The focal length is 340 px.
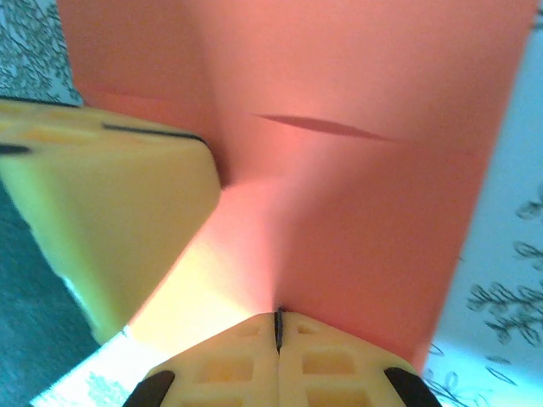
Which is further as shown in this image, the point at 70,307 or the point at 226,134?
the point at 226,134

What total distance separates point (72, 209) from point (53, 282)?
1.2cm

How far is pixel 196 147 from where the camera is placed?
7.1 centimetres

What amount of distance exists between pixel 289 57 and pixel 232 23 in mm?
13

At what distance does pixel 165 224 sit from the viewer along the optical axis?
64 millimetres

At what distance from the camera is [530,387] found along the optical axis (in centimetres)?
6.8

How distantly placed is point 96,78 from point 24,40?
0.027 metres

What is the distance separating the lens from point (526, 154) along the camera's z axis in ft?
0.169

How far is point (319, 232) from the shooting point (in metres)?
0.075

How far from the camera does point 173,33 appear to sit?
70mm

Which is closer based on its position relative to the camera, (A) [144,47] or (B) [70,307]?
(B) [70,307]

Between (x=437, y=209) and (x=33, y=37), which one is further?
(x=33, y=37)

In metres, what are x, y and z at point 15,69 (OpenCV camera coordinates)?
(-0.077, -0.040, 0.100)

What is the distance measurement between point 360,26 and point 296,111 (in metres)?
0.019

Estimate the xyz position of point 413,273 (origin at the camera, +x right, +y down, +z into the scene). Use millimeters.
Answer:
(29, 15, 69)

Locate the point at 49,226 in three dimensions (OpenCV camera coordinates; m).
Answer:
(-0.031, 0.003, 0.047)

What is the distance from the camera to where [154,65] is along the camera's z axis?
3.01 inches

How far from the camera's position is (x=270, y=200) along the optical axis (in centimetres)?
7.8

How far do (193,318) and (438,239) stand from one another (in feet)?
0.274

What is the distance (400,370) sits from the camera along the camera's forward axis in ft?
0.202

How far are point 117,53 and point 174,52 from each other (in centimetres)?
1.8
